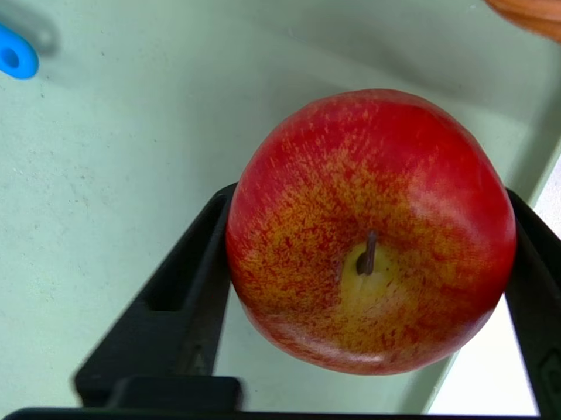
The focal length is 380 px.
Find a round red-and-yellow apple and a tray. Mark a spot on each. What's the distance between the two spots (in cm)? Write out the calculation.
Round red-and-yellow apple: pixel (370, 224), depth ≈ 7.8 cm
Tray: pixel (98, 147), depth ≈ 14.7 cm
Offset across the image ≈ 10.2 cm
Depth offset = 14.7 - 7.8 = 6.9 cm
Straight-line distance = √(offset across the image² + depth offset²) = √(10.2² + 6.9²) = 12.3 cm
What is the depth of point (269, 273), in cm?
8.2
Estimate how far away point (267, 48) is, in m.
0.135
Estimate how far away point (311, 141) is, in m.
0.077
